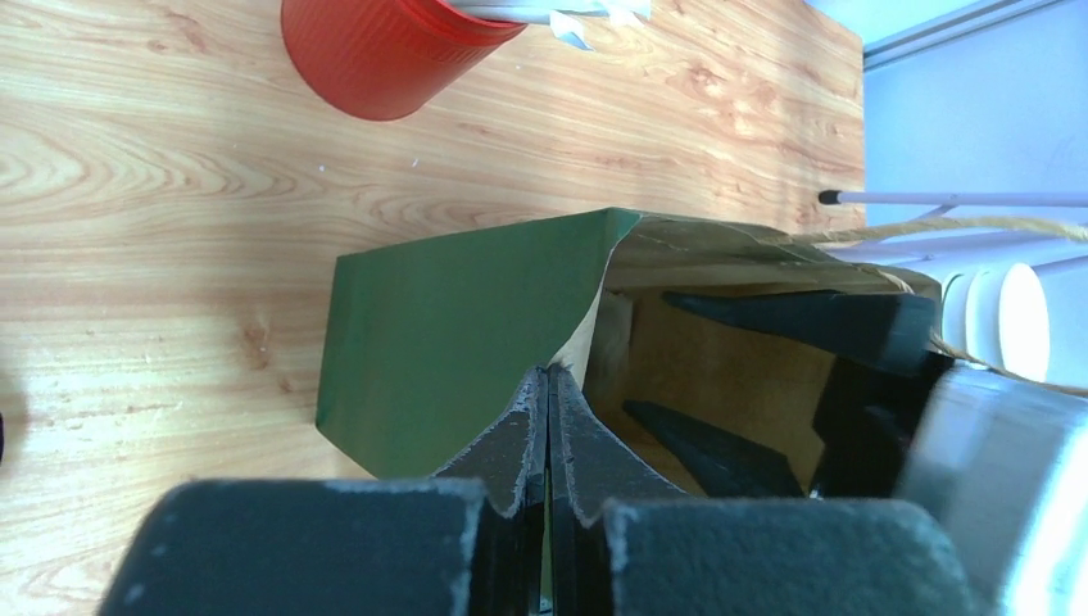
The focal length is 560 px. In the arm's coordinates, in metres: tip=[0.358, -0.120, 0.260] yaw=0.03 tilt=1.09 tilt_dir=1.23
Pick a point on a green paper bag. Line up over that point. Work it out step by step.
Green paper bag: at (462, 308)
Where the gripper would land: (399, 369)
Error right in the picture ≈ 0.008 m
Error up in the picture ≈ 0.025 m
Picture right, in the arm's axes = (cos(yaw), sin(yaw)) = (cos(0.03), sin(0.03)) = (1.000, 0.030)
Picture up, in the arm's axes = (-sin(yaw), cos(yaw)) = (-0.030, 1.000)
Move = error right × picture right + error up × picture up = 0.008 × (1.000, 0.030) + 0.025 × (-0.030, 1.000) = (0.007, 0.025) m
Target = tip + move = (0.358, -0.120) + (0.007, 0.025) = (0.365, -0.095) m
Distance to move = √(0.007² + 0.025²) = 0.026 m
Lined up already (within 0.02 m)? 0.026 ≥ 0.02, so no
